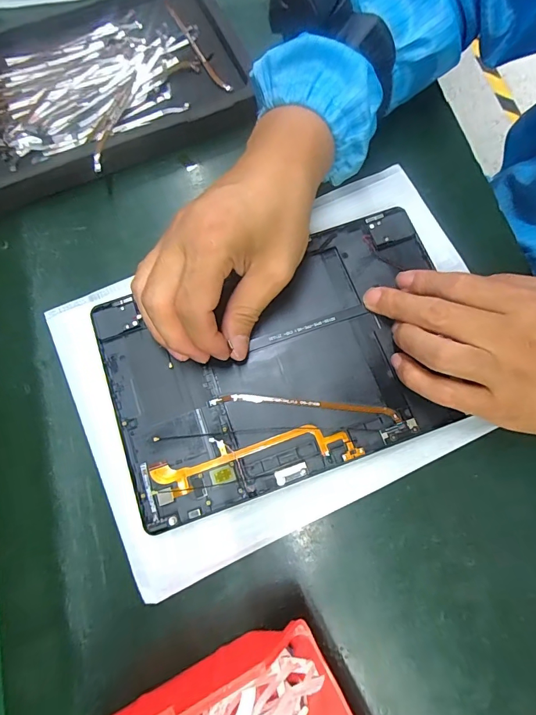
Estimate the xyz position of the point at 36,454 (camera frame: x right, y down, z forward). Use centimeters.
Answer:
(-14.6, 6.2, 24.6)

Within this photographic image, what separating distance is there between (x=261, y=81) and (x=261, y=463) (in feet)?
0.797

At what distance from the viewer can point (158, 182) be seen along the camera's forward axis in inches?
11.92

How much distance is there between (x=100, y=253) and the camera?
0.948 feet

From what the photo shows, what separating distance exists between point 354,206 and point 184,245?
14.3 centimetres

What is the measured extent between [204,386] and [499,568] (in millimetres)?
208

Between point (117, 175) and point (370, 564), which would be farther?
point (117, 175)

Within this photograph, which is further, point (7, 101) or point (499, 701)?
point (7, 101)

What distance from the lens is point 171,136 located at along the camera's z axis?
0.958 ft

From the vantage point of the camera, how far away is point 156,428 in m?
0.251

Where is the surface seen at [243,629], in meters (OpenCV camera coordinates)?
(-0.014, 0.156, 0.223)

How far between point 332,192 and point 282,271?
10.2 centimetres

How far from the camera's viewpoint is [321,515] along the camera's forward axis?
233 mm

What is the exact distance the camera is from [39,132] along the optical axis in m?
0.291

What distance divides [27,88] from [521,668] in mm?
513

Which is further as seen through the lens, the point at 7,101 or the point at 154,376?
the point at 7,101

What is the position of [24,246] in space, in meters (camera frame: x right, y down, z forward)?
(-0.177, -0.081, 0.283)

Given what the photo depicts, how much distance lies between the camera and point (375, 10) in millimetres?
253

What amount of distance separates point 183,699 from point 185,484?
4.00 inches

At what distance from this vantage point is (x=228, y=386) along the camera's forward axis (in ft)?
0.841

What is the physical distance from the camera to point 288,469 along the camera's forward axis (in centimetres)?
24.1
